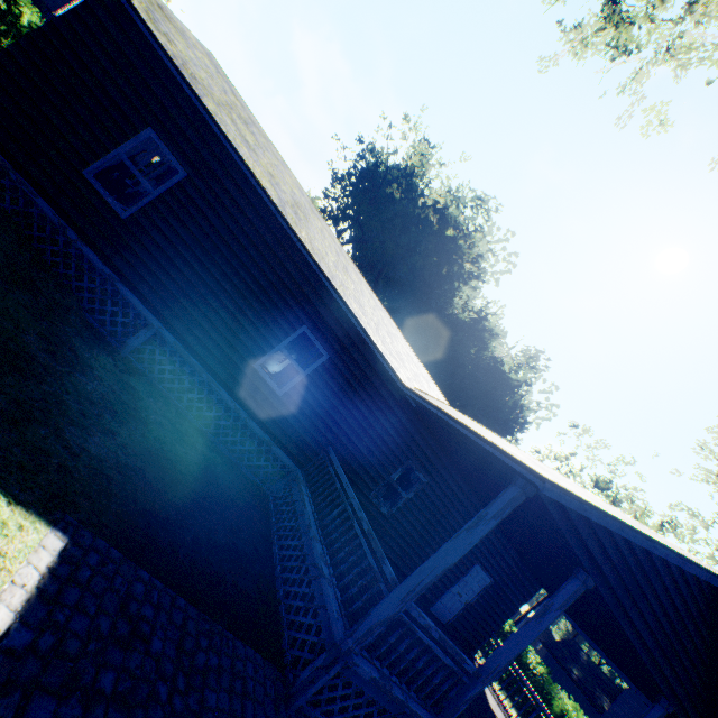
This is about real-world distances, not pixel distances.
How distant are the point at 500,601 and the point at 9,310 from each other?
15.9m

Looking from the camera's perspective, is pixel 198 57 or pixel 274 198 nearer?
pixel 274 198

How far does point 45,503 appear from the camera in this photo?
150 inches

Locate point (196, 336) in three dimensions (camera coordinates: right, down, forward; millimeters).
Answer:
(-3687, -523, 8164)

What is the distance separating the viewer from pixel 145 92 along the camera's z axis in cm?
701

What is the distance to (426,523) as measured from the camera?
11.2 m

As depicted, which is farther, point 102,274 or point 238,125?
point 238,125

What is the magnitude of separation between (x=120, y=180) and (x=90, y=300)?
7498mm

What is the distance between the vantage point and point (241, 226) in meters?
7.98

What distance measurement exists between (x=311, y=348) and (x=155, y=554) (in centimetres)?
1450

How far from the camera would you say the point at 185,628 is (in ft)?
13.9

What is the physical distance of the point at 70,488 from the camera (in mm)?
4203

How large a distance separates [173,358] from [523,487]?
7.50 m

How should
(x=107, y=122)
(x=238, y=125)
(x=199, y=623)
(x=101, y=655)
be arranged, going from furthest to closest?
(x=238, y=125) > (x=107, y=122) > (x=199, y=623) > (x=101, y=655)

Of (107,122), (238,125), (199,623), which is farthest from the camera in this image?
(238,125)

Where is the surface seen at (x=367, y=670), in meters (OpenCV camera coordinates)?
(0.11, 4.25, 4.91)

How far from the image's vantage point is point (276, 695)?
4742 millimetres

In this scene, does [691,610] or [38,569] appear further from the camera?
[691,610]

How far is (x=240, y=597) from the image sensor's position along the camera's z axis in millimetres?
5531

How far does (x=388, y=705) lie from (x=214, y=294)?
8096 millimetres

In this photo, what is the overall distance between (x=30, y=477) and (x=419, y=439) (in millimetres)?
8509

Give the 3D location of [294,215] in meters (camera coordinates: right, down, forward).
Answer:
(-1.43, -3.18, 7.98)

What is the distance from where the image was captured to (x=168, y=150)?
730 centimetres
